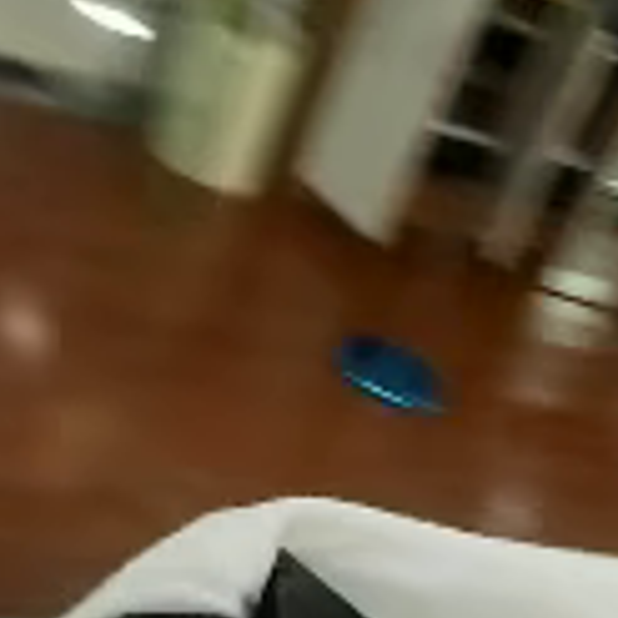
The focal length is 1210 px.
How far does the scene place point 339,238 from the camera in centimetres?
144.8

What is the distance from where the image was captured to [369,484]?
1.068 meters

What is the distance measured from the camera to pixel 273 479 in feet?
3.358

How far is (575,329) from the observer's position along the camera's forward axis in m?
1.479

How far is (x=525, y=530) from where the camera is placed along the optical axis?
109.6 cm

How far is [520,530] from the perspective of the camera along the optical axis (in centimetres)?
109.3
